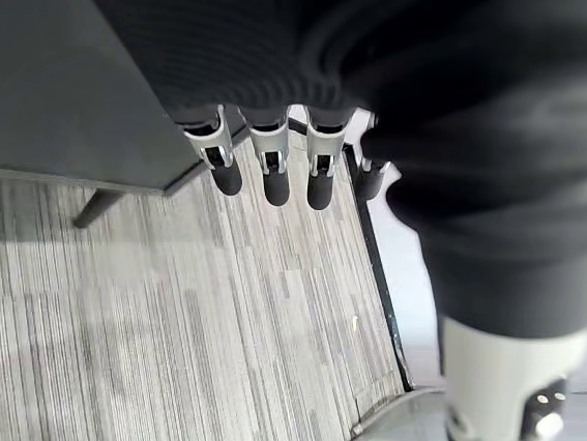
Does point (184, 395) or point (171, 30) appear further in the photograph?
point (184, 395)

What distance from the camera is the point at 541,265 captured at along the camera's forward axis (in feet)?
0.17

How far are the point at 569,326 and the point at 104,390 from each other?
2.446ft

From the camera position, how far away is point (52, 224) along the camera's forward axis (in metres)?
0.63

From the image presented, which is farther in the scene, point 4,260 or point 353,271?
point 353,271

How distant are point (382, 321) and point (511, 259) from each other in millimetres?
1480

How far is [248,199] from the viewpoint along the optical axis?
1.02m

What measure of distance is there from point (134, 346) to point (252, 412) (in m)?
0.36

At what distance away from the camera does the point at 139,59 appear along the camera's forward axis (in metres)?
0.07

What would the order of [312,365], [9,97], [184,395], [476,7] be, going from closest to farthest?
1. [476,7]
2. [9,97]
3. [184,395]
4. [312,365]

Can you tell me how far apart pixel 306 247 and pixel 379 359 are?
591 millimetres

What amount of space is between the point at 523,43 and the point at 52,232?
756 millimetres

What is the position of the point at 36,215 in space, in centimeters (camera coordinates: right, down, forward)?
(-46.9, -0.7, 61.6)

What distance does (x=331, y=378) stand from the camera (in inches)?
41.91

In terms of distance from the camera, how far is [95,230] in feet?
2.23

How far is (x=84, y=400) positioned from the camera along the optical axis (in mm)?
576

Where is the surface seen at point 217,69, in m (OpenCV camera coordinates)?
(-0.015, -0.030, 0.070)

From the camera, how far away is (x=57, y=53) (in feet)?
0.94

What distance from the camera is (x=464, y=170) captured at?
52 mm

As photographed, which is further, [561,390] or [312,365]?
[312,365]

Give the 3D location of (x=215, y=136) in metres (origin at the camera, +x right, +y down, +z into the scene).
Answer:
(-0.032, -0.035, 0.140)

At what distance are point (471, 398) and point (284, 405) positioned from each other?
94.4cm

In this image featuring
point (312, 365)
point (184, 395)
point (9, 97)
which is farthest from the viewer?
point (312, 365)
